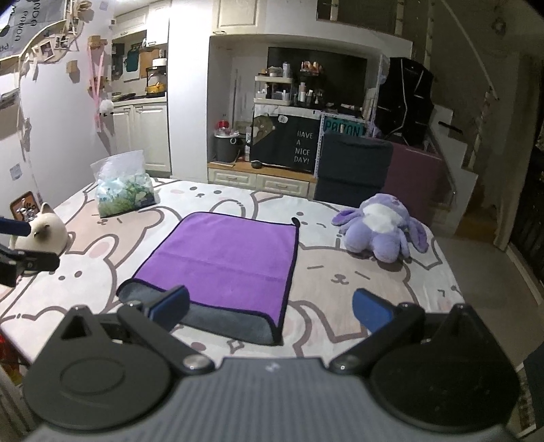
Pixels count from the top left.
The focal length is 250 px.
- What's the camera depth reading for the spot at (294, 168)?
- Approximately 2.29 meters.
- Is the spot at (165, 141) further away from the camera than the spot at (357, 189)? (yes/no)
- yes
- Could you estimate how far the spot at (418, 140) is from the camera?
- Approximately 1.75 meters.
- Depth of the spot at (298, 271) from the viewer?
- Around 0.50 meters.
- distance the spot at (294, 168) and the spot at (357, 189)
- 1.06 meters or so.
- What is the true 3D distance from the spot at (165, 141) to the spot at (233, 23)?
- approx 1.36 meters
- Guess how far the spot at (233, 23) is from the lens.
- Around 1.56 meters.
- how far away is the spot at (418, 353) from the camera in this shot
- Its depth is about 0.05 meters.
